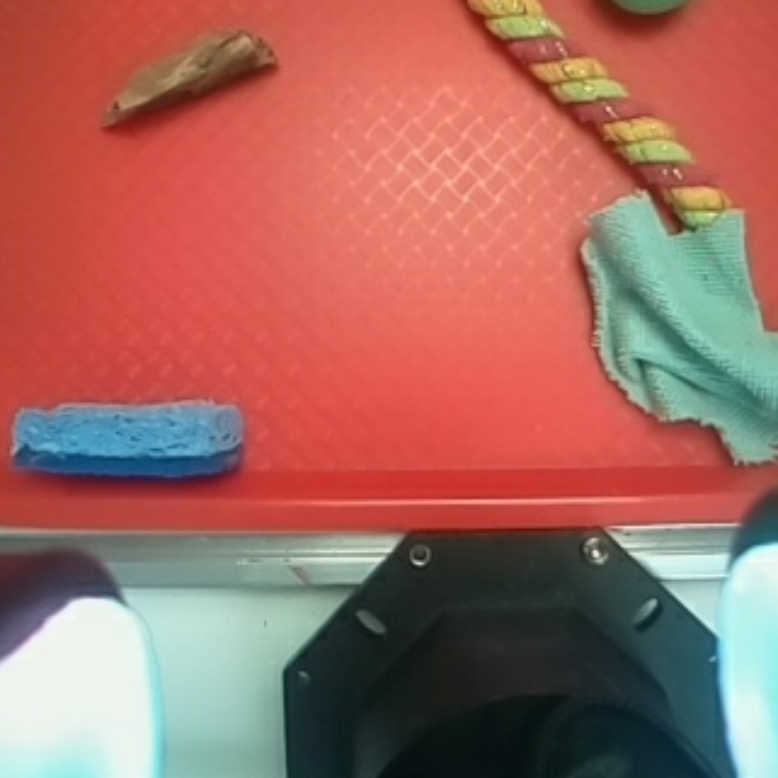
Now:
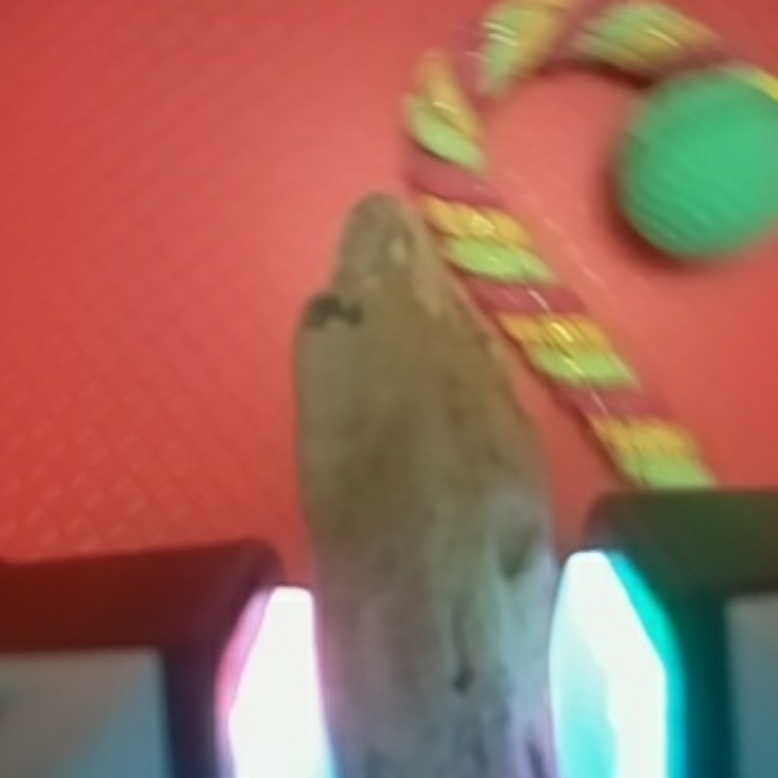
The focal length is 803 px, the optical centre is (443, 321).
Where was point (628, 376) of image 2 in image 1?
[624, 93]
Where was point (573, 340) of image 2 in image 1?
[586, 73]
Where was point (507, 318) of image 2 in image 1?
[537, 67]
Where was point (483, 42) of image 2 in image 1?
out of view
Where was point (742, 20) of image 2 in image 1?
out of view
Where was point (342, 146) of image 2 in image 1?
out of view
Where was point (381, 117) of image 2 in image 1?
out of view
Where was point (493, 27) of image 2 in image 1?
out of view
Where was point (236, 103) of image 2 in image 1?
out of view
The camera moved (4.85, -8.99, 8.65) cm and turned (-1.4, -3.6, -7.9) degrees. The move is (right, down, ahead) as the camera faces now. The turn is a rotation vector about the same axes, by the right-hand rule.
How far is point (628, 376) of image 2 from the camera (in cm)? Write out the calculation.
Same point in image 1: (624, 93)
Lens distortion: small
With the camera's turn undone = (624, 93) rotated by (1.4, 3.6, 7.9) degrees = (711, 99)
Shift in y = 99 − 376 = -277 px
Pixels from centre = 99 − 321 = -222 px
Depth = (focal length × move down − pixels from centre × move ahead) / shift = (803 × (-8.99) − (-222) × 8.65) / (-277) = (-7218.97 − (-1920.3)) / (-277) = -5298.67 / (-277) = 19.1 cm
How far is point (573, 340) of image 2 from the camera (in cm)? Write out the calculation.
Same point in image 1: (586, 73)
Lens distortion: small
With the camera's turn undone = (586, 73) rotated by (1.4, 3.6, 7.9) degrees = (675, 74)
Shift in y = 74 − 340 = -266 px
Pixels from centre = 74 − 321 = -247 px
Depth = (focal length × move down − pixels from centre × move ahead) / shift = (803 × (-8.99) − (-247) × 8.65) / (-266) = (-7218.97 − (-2136.55)) / (-266) = -5082.42 / (-266) = 19.1 cm
